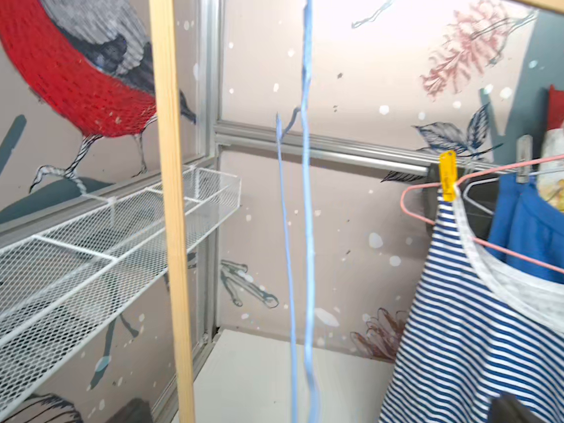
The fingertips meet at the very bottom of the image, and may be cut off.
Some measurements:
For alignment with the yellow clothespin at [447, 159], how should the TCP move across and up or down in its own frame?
Shift 15.8 centimeters to the right and 2.9 centimeters down.
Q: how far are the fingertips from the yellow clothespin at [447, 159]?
I'd put it at 36.1 centimeters.
